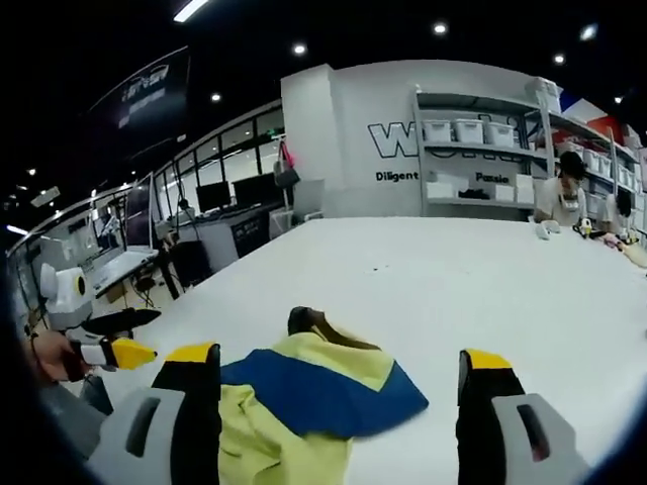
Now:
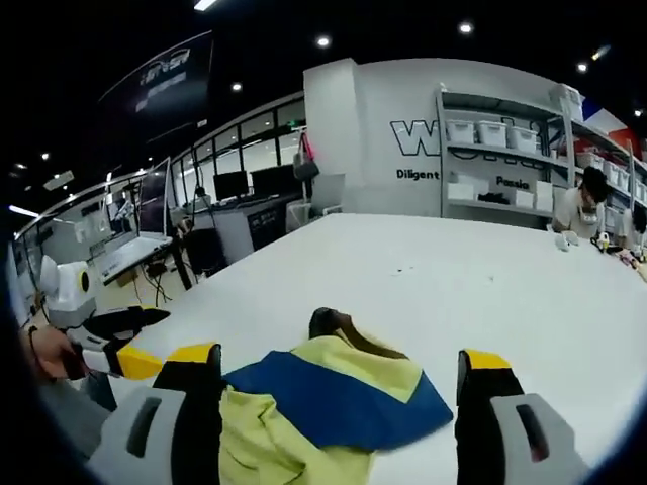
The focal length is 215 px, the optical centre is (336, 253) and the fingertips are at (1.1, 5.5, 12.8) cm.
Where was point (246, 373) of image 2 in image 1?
[230, 369]
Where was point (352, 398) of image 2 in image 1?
[326, 388]
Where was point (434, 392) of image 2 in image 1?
[407, 380]
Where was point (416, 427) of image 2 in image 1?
[389, 415]
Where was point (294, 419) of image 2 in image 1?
[272, 407]
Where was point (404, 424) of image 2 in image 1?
[377, 412]
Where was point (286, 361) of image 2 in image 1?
[267, 357]
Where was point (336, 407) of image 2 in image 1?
[310, 395]
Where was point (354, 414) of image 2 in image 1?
[327, 402]
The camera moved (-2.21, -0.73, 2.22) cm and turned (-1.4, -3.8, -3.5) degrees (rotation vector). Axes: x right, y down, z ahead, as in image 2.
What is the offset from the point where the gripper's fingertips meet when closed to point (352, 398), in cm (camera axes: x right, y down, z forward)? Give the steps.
Match in image 1: (326, 388)
Lens distortion: too large to triangulate
Depth by eye ≈ 17.0 cm
Right of the camera ≈ 1.5 cm
Down from the camera ≈ 13.9 cm
Offset = (right, down, depth) - fingertips = (1.5, 13.9, 17.0) - (1.1, 5.5, 12.8) = (0.4, 8.4, 4.2) cm
Between the fingers? no
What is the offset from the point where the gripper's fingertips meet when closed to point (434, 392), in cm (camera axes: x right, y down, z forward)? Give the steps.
Match in image 1: (407, 380)
Lens distortion: too large to triangulate
Depth by eye ≈ 18.6 cm
Right of the camera ≈ 11.0 cm
Down from the camera ≈ 15.8 cm
Offset = (right, down, depth) - fingertips = (11.0, 15.8, 18.6) - (1.1, 5.5, 12.8) = (9.9, 10.3, 5.8) cm
Between the fingers? no
